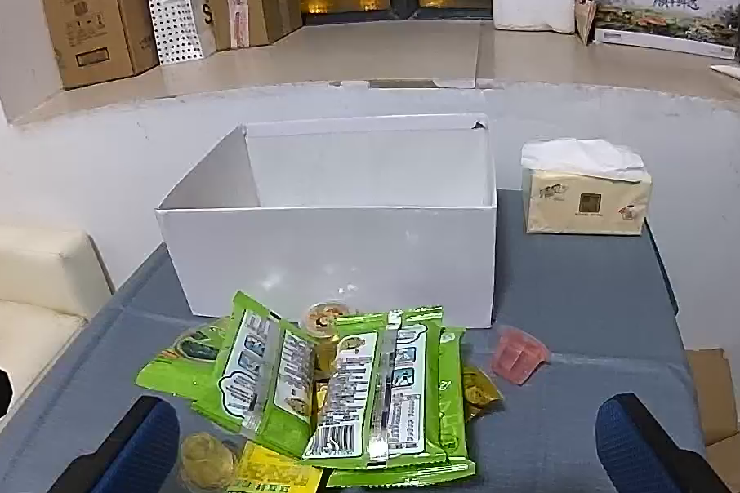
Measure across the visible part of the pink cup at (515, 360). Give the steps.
Real size: about 3.9 cm
Endpoints: (506, 380), (529, 334)
Size in the image = sqrt((529 - 506)^2 + (380 - 334)^2) = 51 px
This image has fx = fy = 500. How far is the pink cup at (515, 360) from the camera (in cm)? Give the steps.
Distance from the camera = focal length * real size / size in the image = 500 * 3.9 / 51 = 38.2 cm
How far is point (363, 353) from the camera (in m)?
0.323
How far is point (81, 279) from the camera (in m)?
0.882
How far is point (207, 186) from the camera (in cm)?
48.8
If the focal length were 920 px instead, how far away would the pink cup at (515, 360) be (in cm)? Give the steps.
Distance from the camera = focal length * real size / size in the image = 920 * 3.9 / 51 = 70.4 cm
